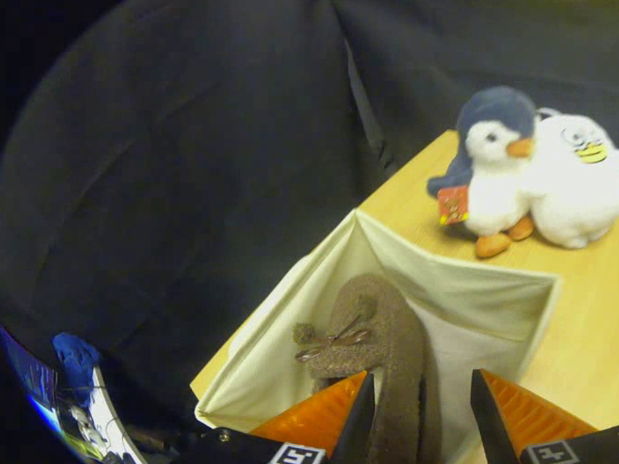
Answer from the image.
Give me the depth of the spot at (x=346, y=179). Answer in a sentence.

The spot at (x=346, y=179) has a depth from the camera of 93.0 centimetres.

Distance from the spot at (x=346, y=179) to the storage box at (x=486, y=298)? Answer in a sentence.

The vector from the storage box at (x=486, y=298) to the spot at (x=346, y=179) has a length of 78.0 centimetres.

The spot at (x=567, y=100) or the storage box at (x=486, y=298): which one is nearer the camera? Answer in a sentence.

Of the two, the spot at (x=567, y=100) and the storage box at (x=486, y=298), the one nearest the camera is the storage box at (x=486, y=298).

Is it the case that the spot at (x=435, y=161) is closer to the camera than the spot at (x=176, y=212)? Yes or no?

Yes.

depth check: the spot at (x=556, y=412) beyond the spot at (x=390, y=276)? Yes or no?

No.

Could you estimate how far the spot at (x=524, y=207) is from the camera? Answer in a sentence.

The picture puts the spot at (x=524, y=207) at a depth of 29.5 centimetres.

